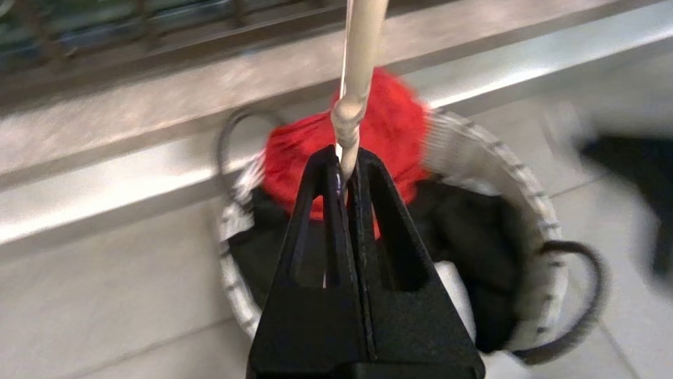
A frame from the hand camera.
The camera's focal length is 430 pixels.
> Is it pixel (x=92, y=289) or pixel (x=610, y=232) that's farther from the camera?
Pixel (x=610, y=232) is farther.
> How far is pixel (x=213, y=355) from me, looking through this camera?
28.6 in, roughly.
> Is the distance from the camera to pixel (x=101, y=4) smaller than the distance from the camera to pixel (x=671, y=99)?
yes
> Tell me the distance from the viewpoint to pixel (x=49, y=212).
28.1 in, roughly.
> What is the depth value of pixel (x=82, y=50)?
About 23.0 in.
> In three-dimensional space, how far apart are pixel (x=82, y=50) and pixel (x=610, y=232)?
My estimate is 39.3 in.
